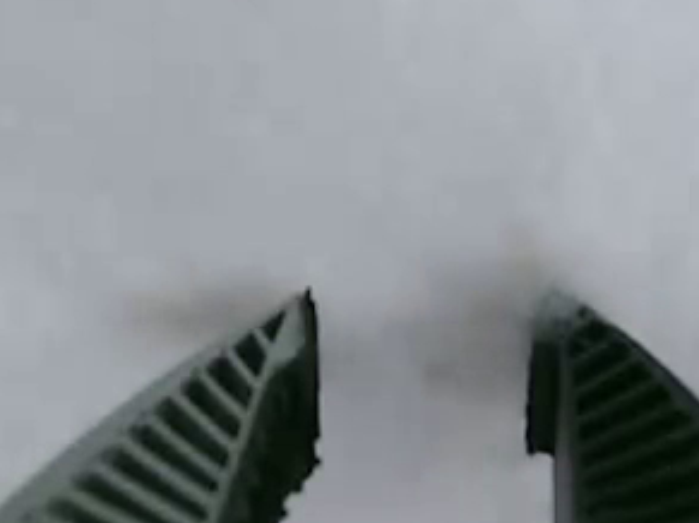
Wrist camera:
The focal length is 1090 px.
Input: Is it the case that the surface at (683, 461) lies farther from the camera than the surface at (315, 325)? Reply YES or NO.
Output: NO
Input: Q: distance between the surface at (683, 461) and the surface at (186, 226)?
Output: As the crow flies, the surface at (683, 461) to the surface at (186, 226) is 5.9 cm.
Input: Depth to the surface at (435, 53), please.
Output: Relative to the camera, the surface at (435, 53) sits at a depth of 11.7 cm.
